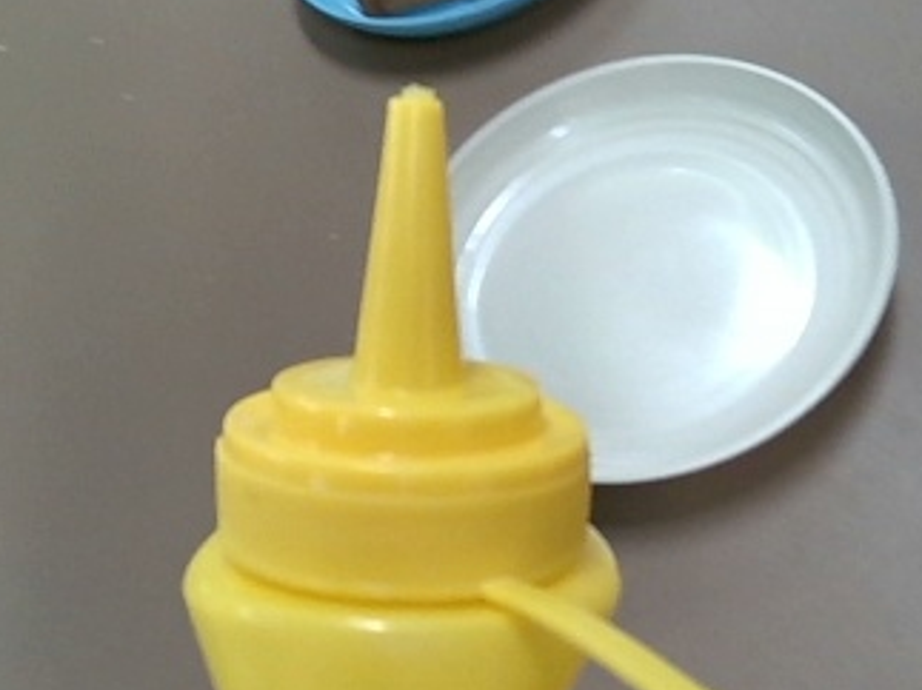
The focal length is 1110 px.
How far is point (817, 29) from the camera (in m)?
0.488
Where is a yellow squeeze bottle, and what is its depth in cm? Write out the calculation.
Position in the image: (401, 477)
Edges: (217, 532), (573, 677)
Apparent size = √((573 − 217)² + (677 − 532)²) = 384 px
Actual size ≈ 3.9 cm
Depth = focal length × actual size ÷ apparent size = 1110 × 3.9 ÷ 384 = 11.3 cm
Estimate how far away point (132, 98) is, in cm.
61.4
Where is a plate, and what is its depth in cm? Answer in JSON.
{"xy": [677, 220], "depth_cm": 45.8}
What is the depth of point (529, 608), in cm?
10.5
